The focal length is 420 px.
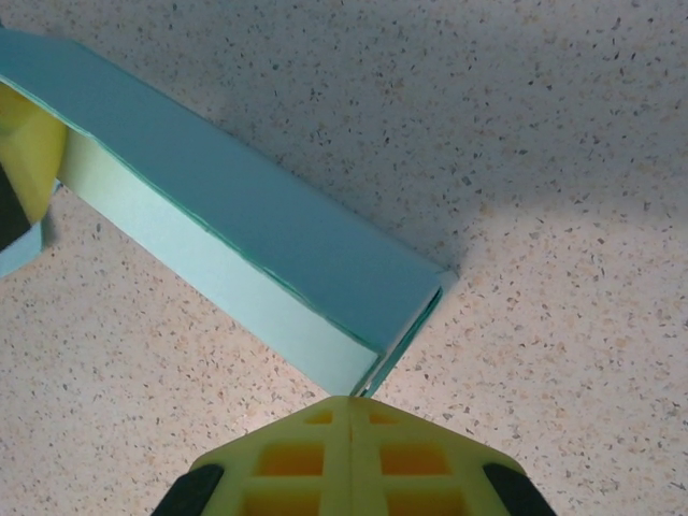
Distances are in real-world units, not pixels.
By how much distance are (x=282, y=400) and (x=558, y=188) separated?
0.570 feet

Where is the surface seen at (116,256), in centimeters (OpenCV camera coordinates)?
(-14.2, -0.4, 25.9)

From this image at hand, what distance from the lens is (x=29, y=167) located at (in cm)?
11.7

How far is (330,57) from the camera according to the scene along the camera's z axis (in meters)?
0.22

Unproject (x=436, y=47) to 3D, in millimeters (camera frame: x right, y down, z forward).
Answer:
(45, -106, 206)

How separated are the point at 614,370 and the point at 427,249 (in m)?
0.10

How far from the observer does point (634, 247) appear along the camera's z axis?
0.596 ft

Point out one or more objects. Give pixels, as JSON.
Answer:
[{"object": "box", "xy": [269, 204]}]

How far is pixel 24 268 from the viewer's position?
0.28 meters

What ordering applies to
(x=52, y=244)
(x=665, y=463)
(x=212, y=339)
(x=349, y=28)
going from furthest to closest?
(x=52, y=244) → (x=212, y=339) → (x=349, y=28) → (x=665, y=463)

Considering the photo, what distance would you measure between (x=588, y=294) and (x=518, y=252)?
0.114 ft

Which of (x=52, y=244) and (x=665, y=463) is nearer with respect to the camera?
(x=665, y=463)

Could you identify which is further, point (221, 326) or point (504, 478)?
point (221, 326)

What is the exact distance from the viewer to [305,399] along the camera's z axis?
0.731ft

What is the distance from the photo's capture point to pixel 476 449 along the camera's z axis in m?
0.07

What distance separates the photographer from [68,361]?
0.27m

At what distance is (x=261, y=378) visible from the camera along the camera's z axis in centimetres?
23.0

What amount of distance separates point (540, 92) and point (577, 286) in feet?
0.30
